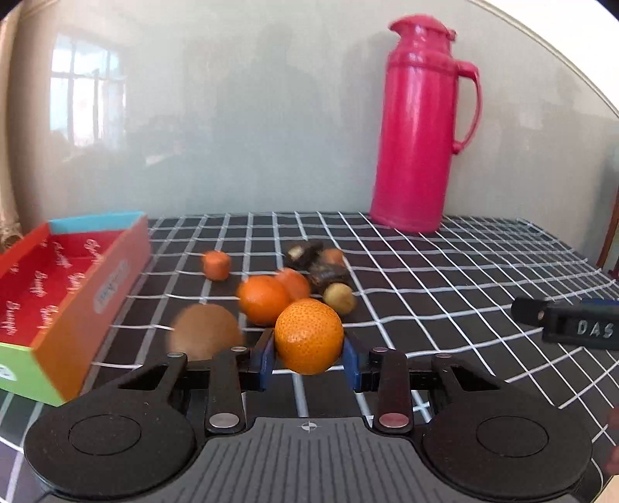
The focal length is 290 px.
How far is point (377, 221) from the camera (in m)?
0.486
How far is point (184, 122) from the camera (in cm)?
42.7
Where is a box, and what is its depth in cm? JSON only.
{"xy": [67, 278], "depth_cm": 25.8}
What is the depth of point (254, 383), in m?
0.096
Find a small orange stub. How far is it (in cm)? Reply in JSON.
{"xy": [216, 262], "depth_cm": 28.4}
